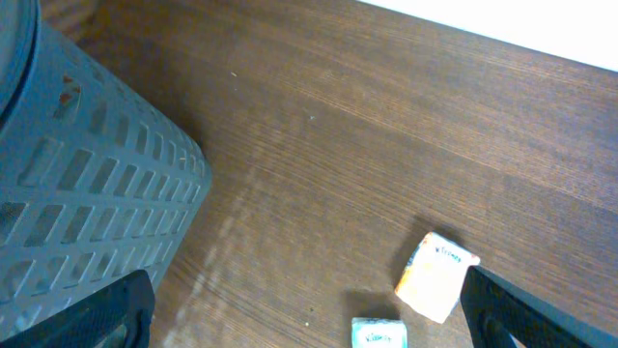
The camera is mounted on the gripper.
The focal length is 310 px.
The off-center distance of the green packet at [377, 333] from the gripper centerline is 2.7 in to the right.
The green packet at [377, 333] lies at roughly 12.3 in from the camera.
According to the wrist camera, the green packet at [377, 333] sits relative to the claw's center line at 8.2 in down.
